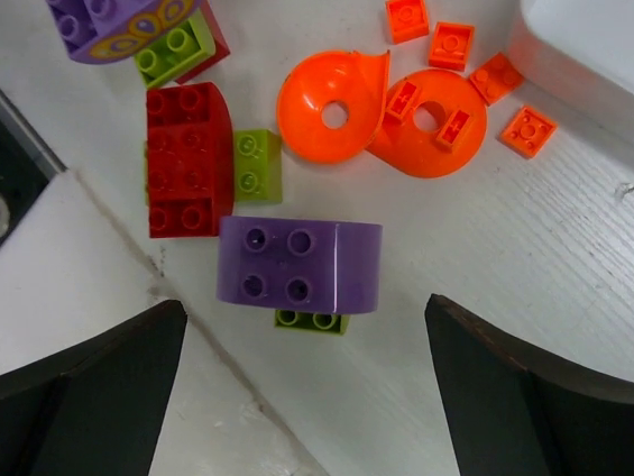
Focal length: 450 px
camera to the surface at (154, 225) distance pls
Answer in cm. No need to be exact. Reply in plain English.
The range from the camera to the surface at (154, 225) is 19 centimetres.
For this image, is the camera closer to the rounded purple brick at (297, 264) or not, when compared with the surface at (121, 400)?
no
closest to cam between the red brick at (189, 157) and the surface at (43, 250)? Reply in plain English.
Looking at the red brick at (189, 157) and the surface at (43, 250), what sits nearer the lens is the red brick at (189, 157).
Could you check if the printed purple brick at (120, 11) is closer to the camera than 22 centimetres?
yes
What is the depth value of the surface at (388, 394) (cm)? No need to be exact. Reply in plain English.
From the lens, the surface at (388, 394) is about 20 centimetres away.
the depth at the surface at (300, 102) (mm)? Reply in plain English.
The surface at (300, 102) appears at a camera distance of 193 millimetres.
